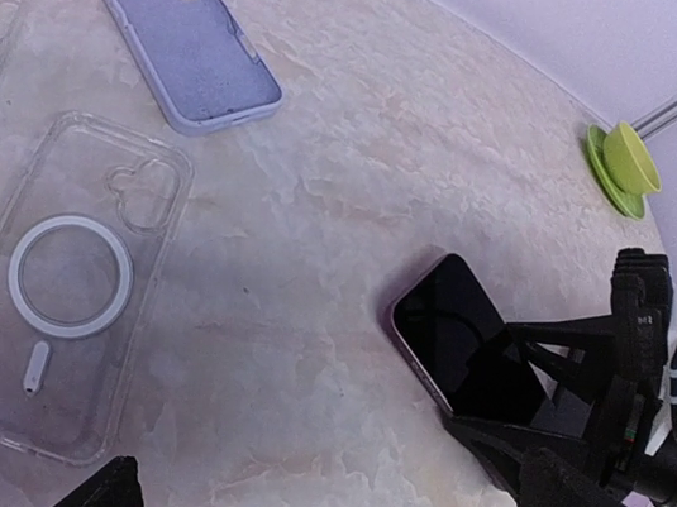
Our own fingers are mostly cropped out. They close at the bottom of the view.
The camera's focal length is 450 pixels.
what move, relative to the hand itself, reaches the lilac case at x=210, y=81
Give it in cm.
Left: 6.7 centimeters, up: 7.6 centimeters, forward: 20.2 centimeters.
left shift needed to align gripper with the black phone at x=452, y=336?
No.
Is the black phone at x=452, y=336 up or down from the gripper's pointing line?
Down.
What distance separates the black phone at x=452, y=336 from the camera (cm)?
Around 24.6 centimeters.
